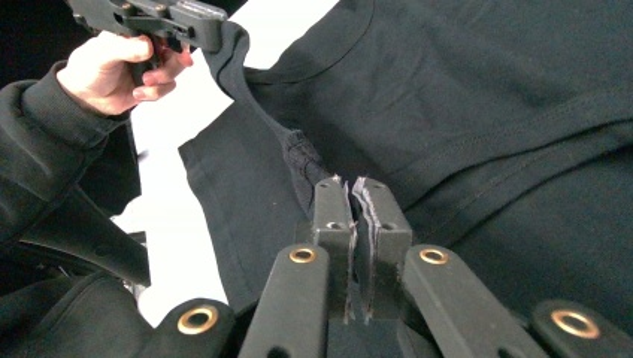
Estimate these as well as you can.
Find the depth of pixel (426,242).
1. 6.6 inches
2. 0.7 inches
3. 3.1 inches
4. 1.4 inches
1
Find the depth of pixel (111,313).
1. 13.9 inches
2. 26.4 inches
1
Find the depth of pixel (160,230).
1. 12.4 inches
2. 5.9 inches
1
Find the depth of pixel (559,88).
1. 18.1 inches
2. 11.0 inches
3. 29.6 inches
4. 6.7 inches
4
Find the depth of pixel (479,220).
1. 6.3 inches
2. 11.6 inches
1
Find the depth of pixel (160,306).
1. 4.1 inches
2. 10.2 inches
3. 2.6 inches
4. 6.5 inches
2
